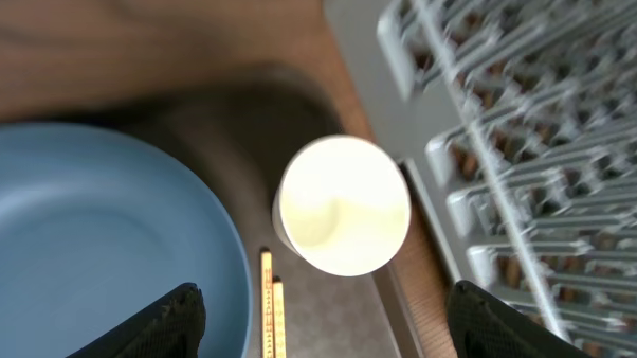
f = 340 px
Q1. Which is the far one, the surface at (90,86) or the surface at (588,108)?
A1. surface at (588,108)

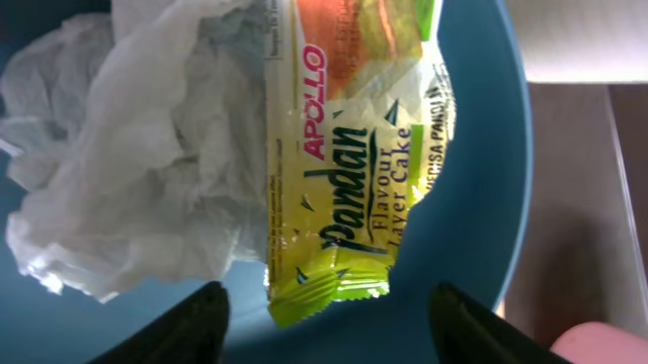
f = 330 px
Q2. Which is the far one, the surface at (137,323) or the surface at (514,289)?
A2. surface at (514,289)

